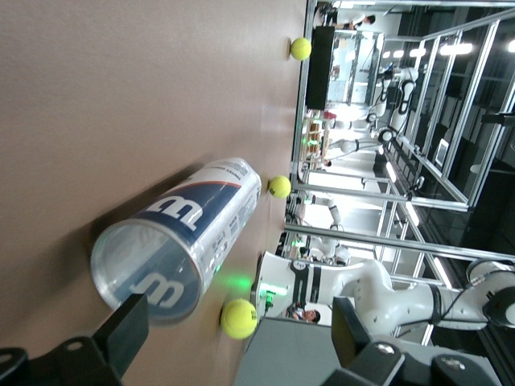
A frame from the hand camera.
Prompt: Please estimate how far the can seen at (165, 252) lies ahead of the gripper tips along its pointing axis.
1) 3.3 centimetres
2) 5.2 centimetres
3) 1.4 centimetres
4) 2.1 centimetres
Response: 2)

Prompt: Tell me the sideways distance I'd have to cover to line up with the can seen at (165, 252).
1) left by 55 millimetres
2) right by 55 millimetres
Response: 1)

